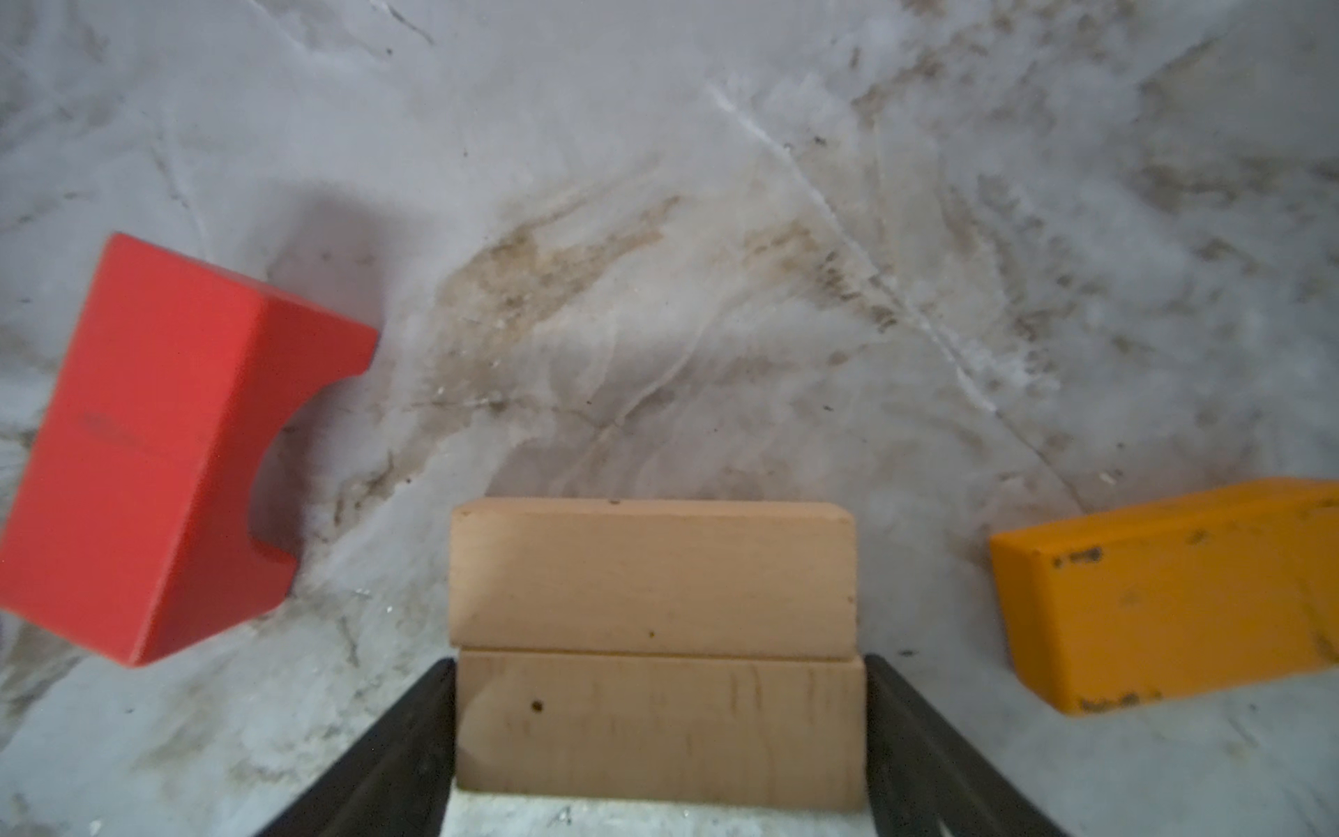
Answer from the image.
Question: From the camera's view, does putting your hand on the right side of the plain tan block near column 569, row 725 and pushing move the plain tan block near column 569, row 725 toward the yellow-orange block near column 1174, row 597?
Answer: no

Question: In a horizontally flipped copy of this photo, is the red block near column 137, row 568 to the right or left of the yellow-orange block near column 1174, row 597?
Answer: right

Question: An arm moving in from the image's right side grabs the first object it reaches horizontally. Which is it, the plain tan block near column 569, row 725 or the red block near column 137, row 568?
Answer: the plain tan block

